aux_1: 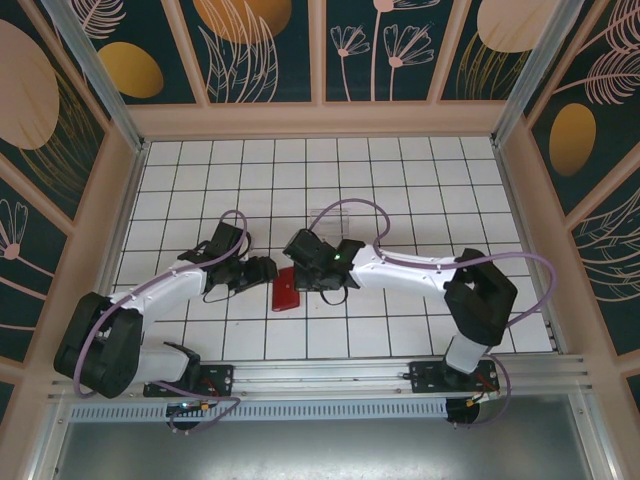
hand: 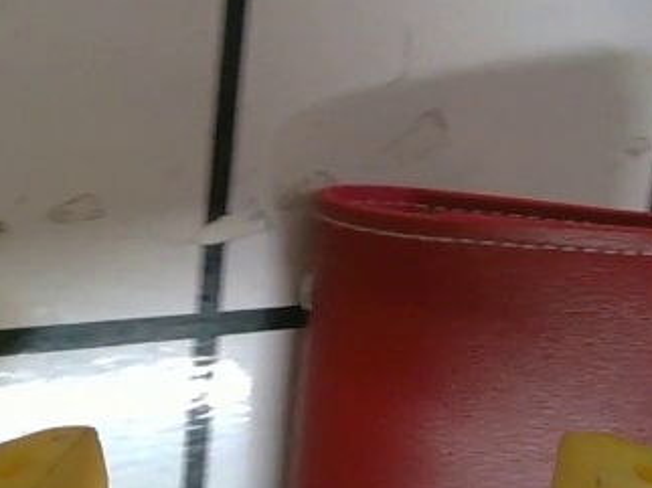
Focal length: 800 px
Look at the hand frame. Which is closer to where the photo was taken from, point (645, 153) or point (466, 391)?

Point (466, 391).

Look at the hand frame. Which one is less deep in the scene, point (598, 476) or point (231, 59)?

Point (598, 476).

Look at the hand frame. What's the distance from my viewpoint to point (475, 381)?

119 mm.

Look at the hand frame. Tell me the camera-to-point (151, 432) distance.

126 mm.

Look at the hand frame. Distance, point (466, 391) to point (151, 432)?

49 mm.

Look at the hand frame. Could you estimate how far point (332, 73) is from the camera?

124 mm.

